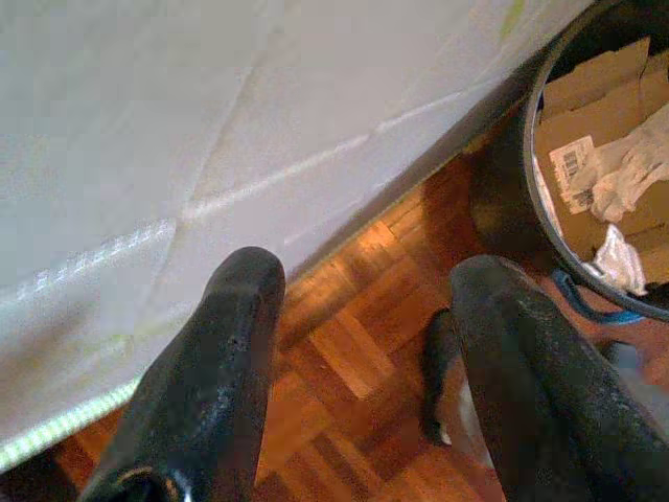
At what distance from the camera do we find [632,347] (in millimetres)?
612

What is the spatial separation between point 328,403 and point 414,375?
0.462 ft

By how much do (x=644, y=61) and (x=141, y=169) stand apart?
0.50m

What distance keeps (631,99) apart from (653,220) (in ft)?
0.45

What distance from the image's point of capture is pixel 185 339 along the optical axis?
0.222 ft

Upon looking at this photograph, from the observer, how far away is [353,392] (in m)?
0.66

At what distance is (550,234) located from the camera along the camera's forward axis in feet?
1.41

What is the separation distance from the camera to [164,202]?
0.12m

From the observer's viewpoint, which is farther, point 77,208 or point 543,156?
point 543,156

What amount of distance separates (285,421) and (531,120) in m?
0.55

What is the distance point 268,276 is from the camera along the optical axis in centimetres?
9.1

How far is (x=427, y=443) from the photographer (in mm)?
644

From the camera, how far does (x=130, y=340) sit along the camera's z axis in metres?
0.21

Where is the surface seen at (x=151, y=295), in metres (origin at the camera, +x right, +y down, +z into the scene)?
(-0.079, 0.018, 0.178)

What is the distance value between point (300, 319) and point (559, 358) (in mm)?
617

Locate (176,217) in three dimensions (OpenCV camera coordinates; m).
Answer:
(-0.053, -0.011, 0.136)

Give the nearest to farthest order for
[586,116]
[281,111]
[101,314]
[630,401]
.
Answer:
[630,401] → [281,111] → [101,314] → [586,116]

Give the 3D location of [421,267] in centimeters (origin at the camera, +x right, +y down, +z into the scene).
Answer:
(12.7, 2.4, 65.2)

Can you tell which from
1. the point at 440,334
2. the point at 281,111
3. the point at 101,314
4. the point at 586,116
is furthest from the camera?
the point at 440,334

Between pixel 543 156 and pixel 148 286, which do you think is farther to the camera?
pixel 543 156

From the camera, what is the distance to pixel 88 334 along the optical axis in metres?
0.17

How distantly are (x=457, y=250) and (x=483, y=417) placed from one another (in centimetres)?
58.2

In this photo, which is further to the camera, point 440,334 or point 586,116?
point 440,334
